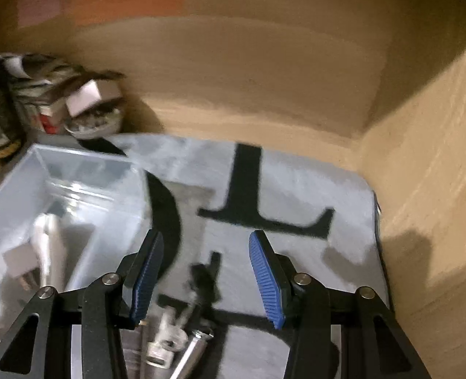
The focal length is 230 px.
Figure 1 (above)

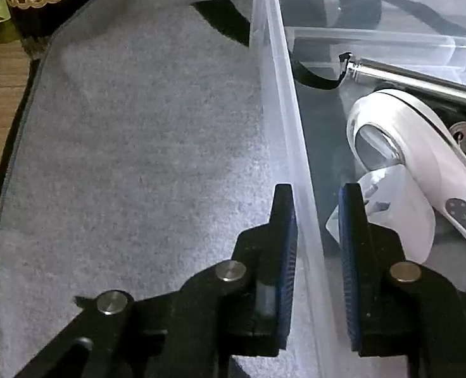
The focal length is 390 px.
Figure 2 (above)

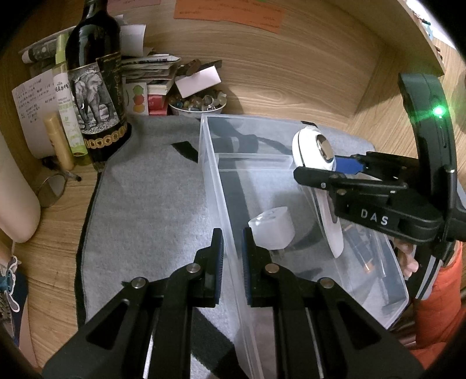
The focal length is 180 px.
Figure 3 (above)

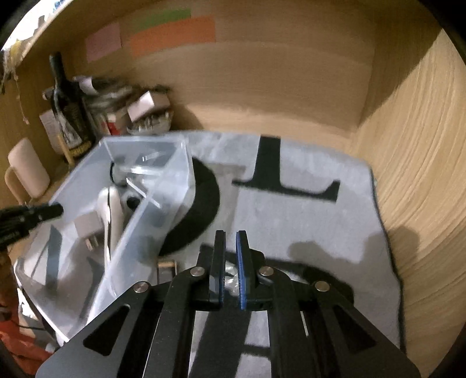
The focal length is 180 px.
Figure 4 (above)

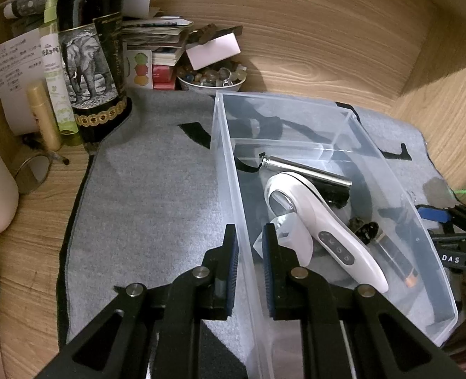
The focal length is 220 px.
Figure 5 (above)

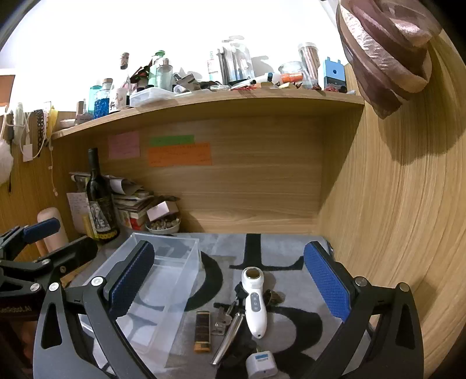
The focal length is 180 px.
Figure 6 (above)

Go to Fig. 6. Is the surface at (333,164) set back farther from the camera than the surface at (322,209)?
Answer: no
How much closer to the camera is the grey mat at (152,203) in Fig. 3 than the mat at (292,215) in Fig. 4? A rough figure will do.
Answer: 4 cm
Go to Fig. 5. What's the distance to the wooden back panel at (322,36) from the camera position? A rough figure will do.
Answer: 30 cm
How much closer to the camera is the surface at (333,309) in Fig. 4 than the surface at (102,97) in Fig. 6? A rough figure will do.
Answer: 26 cm
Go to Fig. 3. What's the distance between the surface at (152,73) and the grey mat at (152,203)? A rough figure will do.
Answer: 18 cm
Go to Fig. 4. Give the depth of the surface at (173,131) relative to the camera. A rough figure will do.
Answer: 43 cm
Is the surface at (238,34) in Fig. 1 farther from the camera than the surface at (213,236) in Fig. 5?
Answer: yes
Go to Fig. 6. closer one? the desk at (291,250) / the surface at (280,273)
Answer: the surface at (280,273)
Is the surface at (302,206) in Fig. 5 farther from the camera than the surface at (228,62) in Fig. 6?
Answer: no
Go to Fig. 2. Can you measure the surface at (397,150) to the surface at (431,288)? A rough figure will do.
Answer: 10 cm
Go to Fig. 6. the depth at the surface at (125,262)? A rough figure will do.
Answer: 8 cm
